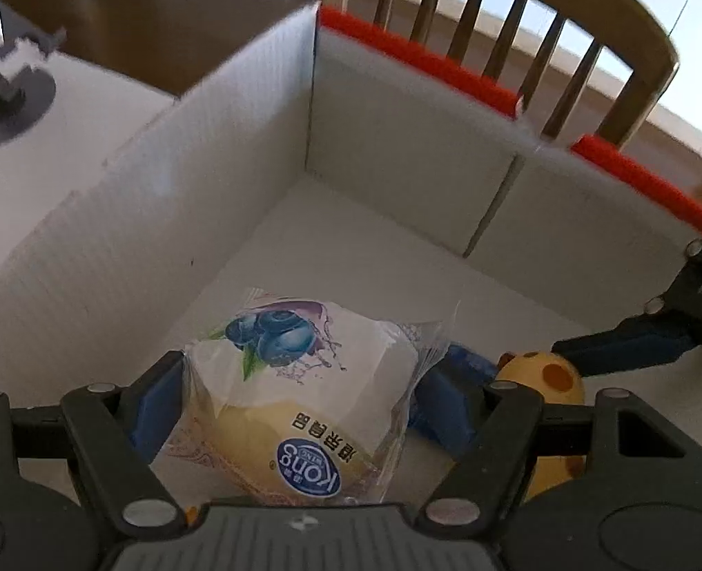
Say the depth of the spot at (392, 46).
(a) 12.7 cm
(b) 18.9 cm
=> (b)
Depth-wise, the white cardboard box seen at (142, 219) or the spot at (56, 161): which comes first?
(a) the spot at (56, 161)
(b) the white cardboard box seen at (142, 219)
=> (b)
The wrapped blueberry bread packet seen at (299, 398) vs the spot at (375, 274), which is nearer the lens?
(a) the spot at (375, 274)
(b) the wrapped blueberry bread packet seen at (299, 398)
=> (b)
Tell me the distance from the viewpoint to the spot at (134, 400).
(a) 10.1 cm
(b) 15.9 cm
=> (a)
